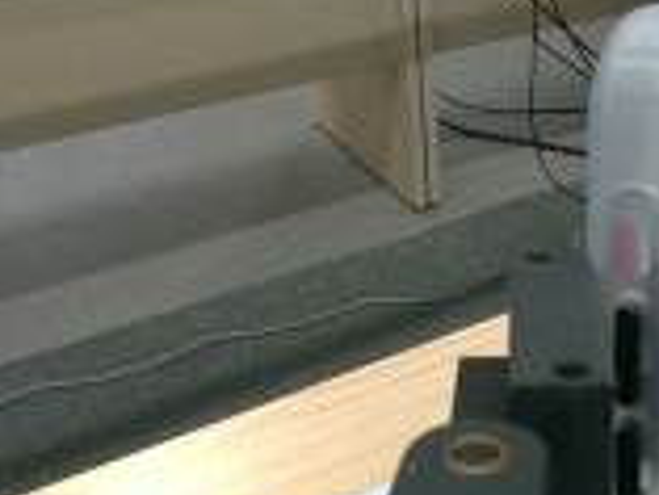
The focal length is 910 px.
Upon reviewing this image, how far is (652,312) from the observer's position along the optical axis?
10.2 centimetres

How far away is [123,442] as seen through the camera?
4.727 feet

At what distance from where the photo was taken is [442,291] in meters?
1.65

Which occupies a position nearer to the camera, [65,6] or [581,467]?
[581,467]

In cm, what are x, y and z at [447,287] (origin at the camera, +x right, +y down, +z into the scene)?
(21.5, 7.2, 165.1)

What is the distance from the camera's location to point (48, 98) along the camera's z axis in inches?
60.64

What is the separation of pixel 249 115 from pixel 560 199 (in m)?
0.88

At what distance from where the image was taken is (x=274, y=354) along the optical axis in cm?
155.9

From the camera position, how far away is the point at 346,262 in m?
1.76

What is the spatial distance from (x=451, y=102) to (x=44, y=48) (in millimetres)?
1050

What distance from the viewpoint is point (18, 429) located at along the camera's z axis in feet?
4.90

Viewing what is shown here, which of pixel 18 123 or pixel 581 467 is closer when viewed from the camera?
pixel 581 467

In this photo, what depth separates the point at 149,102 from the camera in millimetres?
1599

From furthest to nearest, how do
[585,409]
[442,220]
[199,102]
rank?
[442,220], [199,102], [585,409]

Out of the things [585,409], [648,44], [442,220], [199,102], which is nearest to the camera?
[585,409]

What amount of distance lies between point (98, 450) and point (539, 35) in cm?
106.3

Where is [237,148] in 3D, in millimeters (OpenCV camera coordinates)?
(-201, -231, 2243)

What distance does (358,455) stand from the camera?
1.408 feet

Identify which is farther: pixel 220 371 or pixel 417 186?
pixel 417 186

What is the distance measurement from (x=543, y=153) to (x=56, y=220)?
1.03 m

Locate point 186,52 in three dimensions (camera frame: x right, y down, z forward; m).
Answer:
(-0.220, -0.318, 1.577)

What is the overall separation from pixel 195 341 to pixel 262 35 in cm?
52.7
